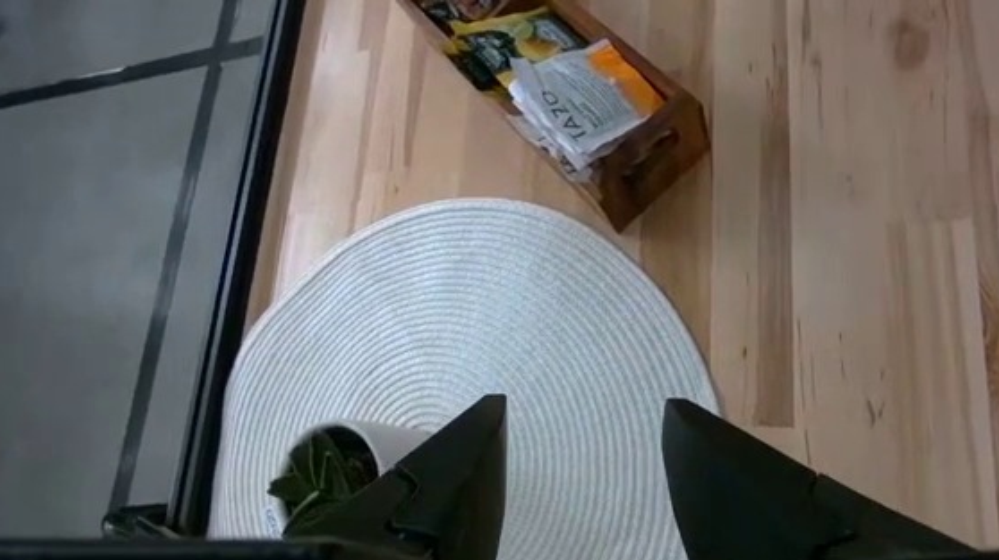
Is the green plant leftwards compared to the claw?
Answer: Yes.
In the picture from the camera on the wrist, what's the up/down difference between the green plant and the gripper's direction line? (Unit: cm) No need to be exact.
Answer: 12 centimetres down.
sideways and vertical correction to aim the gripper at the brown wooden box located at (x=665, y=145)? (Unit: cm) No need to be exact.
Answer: 6 centimetres to the right, 4 centimetres up.
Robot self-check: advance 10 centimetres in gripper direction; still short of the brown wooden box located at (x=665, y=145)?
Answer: Yes.
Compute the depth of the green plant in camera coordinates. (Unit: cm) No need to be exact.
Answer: 31 centimetres.
